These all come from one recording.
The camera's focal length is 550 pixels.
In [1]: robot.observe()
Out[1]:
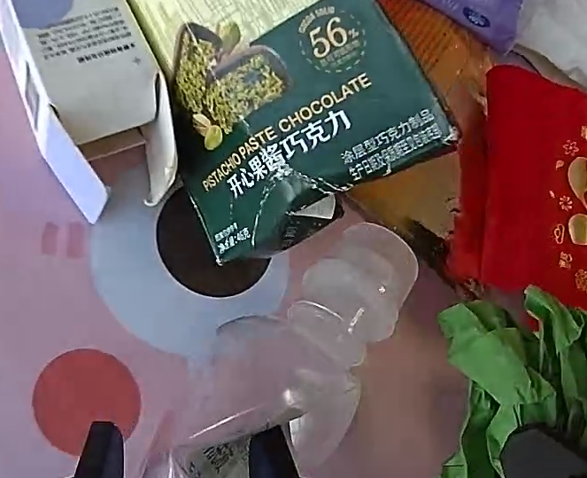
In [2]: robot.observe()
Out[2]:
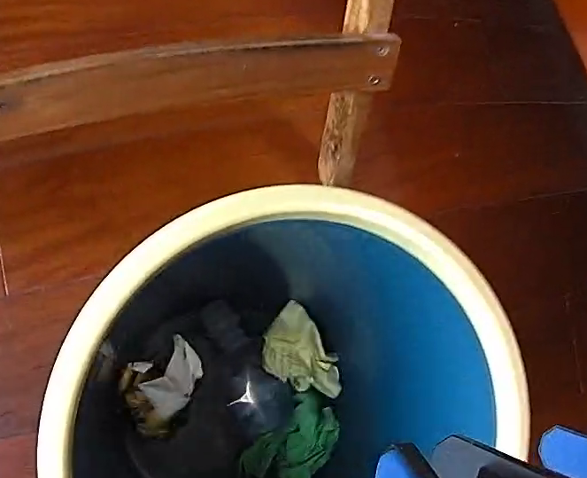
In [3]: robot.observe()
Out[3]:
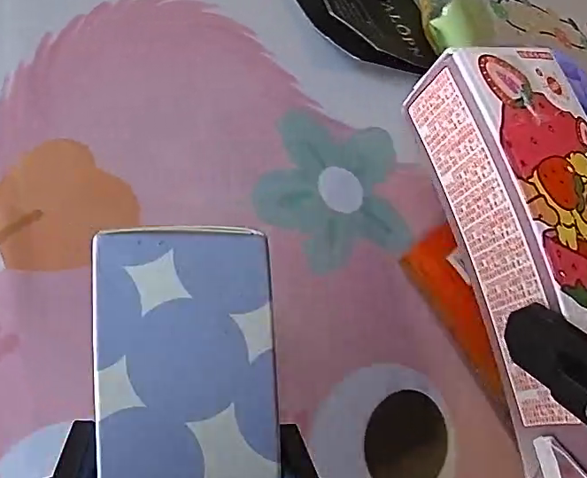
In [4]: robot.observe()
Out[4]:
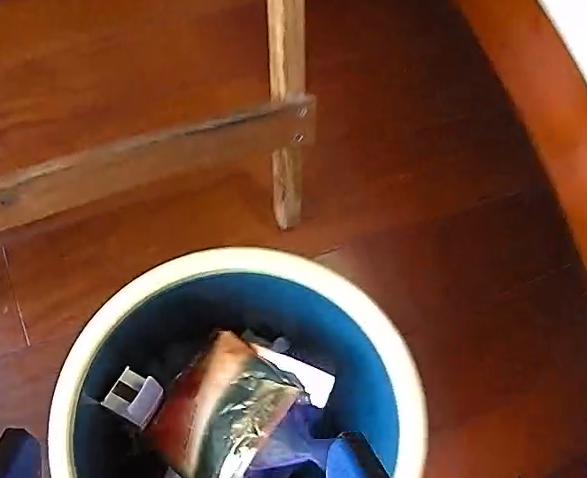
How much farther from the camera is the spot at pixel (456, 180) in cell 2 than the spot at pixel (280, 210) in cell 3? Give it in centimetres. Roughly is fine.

39cm

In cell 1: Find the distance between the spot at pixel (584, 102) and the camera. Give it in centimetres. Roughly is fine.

around 20cm

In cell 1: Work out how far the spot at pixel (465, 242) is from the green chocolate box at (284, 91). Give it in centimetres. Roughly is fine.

around 11cm

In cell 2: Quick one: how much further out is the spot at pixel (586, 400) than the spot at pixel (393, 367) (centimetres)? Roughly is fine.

around 24cm

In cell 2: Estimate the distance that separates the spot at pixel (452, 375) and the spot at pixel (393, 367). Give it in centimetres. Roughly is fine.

around 6cm

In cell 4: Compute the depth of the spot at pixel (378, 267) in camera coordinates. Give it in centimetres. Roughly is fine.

around 66cm

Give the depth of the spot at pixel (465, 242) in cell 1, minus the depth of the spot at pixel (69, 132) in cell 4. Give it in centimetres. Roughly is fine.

-41cm

